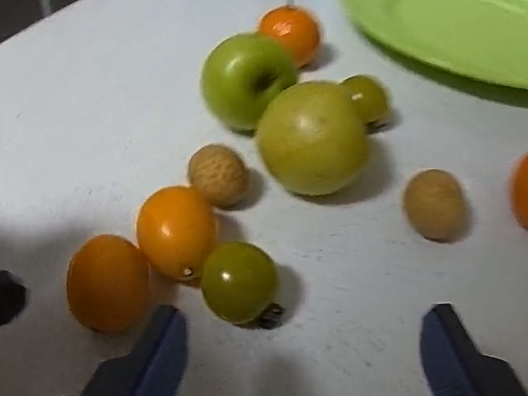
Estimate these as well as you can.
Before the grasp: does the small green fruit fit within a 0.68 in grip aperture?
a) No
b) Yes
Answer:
a)
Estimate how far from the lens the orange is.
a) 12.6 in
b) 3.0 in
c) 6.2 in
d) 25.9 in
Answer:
c)
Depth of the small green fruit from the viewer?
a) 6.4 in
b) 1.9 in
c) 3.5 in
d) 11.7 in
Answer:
a)
